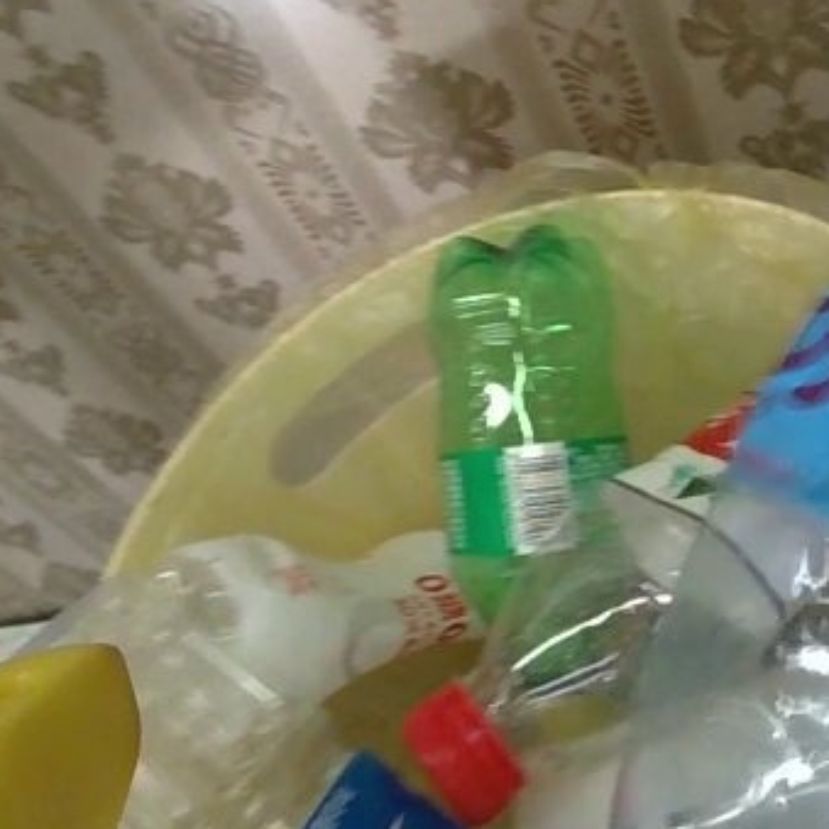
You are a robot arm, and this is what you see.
What about the red cap, within 60 millimeters of the jaw tips? Answer yes or no.
No

If we only count the gripper's forward direction, how far is the green bottle from the fingertips (mm)? Number only.
174

Are you pointing at the green bottle closely enough that the miss is under 30 millimeters? Answer yes or no.
No

